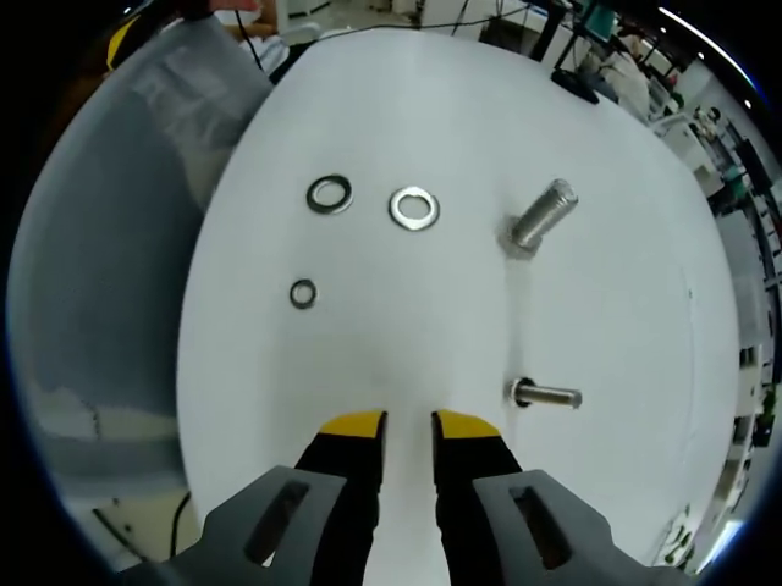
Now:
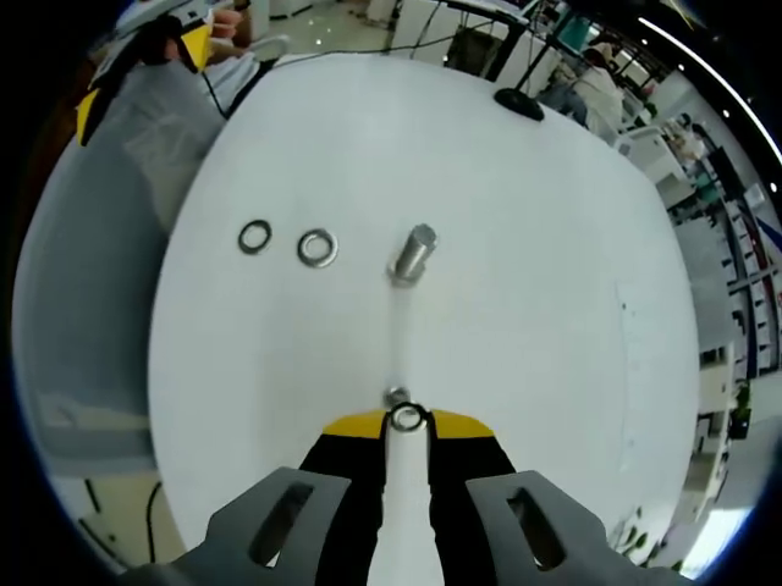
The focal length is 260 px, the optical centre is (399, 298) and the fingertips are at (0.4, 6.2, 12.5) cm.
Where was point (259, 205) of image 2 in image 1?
[330, 160]
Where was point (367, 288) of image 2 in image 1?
[477, 258]
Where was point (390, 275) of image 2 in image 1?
[505, 242]
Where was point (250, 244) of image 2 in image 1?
[323, 201]
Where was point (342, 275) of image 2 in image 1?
[446, 240]
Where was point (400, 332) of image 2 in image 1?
[519, 311]
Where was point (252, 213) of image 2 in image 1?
[322, 168]
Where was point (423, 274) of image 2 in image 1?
[540, 242]
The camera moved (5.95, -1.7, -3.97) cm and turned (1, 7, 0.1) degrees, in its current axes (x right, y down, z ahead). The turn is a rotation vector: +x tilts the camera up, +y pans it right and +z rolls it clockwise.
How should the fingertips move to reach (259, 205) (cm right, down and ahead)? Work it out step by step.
Same point in image 1: (330, 160)
Lens distortion: noticeable, but triangulation still works here
With the camera's turn undone = (330, 160) rotated by (-1, -7, -0.1) degrees = (295, 160)
Parallax in y = 160 - 205 = -45 px
Pixels from centre = 160 - 298 = -138 px
Depth = (focal length * move down - pixels from centre * move ahead) / parallax = (260 * (-1.7) - (-138) * (-3.97)) / (-45) = (-442 - 547.86) / (-45) = -989.86 / (-45) = 22.0 cm
Right of the camera ~ -14.0 cm
Down from the camera ~ -9.3 cm
From the fingertips = (right, down, depth) - fingertips = (-14.0, -9.3, 22.0) - (0.4, 6.2, 12.5) = (-14.4, -15.5, 9.5) cm
Is that point where the fingertips would close? no
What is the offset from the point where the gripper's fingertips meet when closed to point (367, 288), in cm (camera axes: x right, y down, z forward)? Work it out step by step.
Same point in image 1: (477, 258)
Lens distortion: small
With the camera's turn undone = (477, 258) rotated by (-1, -7, -0.1) degrees = (443, 264)
Parallax in x = 443 - 367 = 76 px
Pixels from centre = 443 - 399 = 44 px
Depth = (focal length * move right - pixels from centre * move ahead) / parallax = (260 * 5.95 - 44 * (-3.97)) / 76 = (1547 - (-174.68)) / 76 = 1721.68 / 76 = 22.7 cm
Right of the camera = (x - centre x) * depth / focal length = (367 - 399) * 22.7 / 260 = -2.8 cm
Down from the camera = (y - centre y) * depth / focal length = (288 - 298) * 22.7 / 260 = -0.9 cm
From the fingertips = (right, down, depth) - fingertips = (-2.8, -0.9, 22.7) - (0.4, 6.2, 12.5) = (-3.2, -7.1, 10.2) cm
Is that point where the fingertips would close? no
